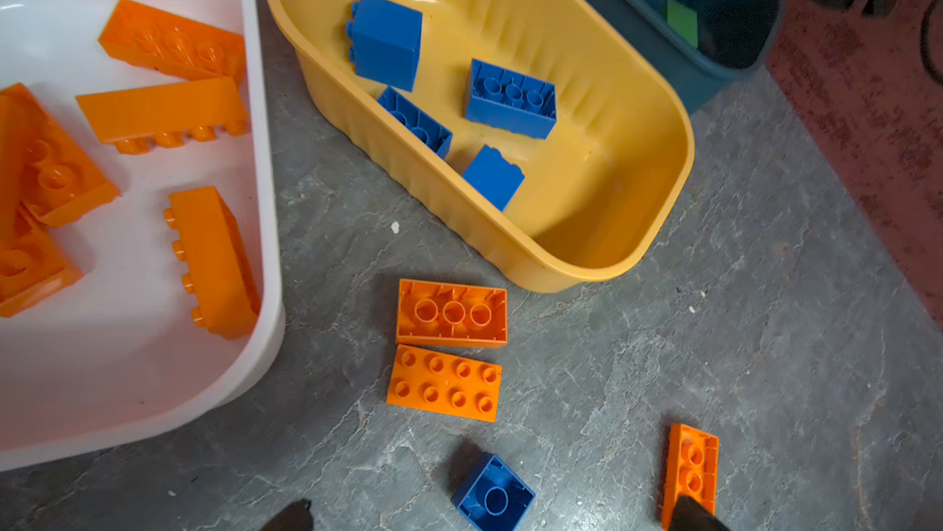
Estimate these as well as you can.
(1) Would the orange lego at (438, 382) have to shift right in the image to move horizontally toward the orange brick at (147, 37)?
Solution: No.
(2) If this photo were mirrored left-to-right, would the orange brick at (147, 37) appear on the right or left of the orange lego at (438, 382)?
Solution: Right.
(3) Which vertical edge of the frame is the closest one to the white plastic tub at (96, 371), right or left?
Solution: Left.
